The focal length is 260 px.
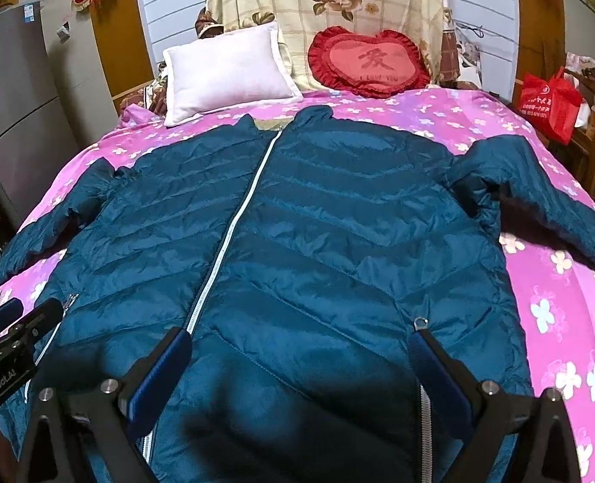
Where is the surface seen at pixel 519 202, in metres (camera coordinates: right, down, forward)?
(0.279, -0.054, 0.240)

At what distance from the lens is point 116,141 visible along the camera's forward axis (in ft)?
2.208

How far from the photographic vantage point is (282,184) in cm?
36.0

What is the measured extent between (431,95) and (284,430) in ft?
3.220

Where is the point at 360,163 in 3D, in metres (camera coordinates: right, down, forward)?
(0.094, -0.117, 0.373)

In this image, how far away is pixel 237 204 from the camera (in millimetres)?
342

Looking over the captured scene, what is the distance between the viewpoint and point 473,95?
2.353ft

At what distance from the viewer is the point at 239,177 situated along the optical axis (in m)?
0.388

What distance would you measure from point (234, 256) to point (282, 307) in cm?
8.3

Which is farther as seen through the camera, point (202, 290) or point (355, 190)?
point (355, 190)

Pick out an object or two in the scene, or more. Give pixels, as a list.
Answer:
- red bag (551,99)

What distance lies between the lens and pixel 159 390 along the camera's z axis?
7.3cm

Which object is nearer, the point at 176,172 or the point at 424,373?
the point at 424,373

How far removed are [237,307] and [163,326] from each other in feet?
0.251

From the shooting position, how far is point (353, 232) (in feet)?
0.905

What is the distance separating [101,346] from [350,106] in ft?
2.409

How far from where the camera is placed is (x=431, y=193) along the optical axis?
28.5 cm

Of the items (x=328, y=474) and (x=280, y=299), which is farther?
(x=280, y=299)
